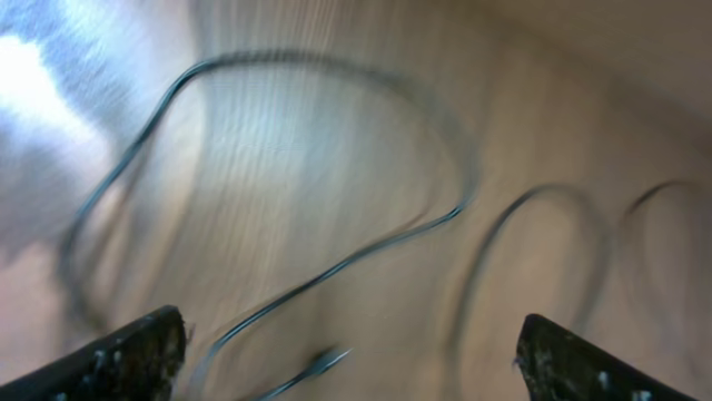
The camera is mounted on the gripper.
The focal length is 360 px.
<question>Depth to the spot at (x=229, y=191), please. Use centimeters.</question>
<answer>21 cm</answer>
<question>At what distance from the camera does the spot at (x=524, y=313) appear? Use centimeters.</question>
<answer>28 cm</answer>
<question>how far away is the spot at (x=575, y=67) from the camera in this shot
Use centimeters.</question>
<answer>29 cm</answer>
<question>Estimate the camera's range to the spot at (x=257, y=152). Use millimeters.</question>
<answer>210 mm</answer>
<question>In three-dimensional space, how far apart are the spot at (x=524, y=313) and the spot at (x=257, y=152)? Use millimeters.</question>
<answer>235 mm</answer>
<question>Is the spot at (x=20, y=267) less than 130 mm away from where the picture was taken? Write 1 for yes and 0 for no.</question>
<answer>0</answer>
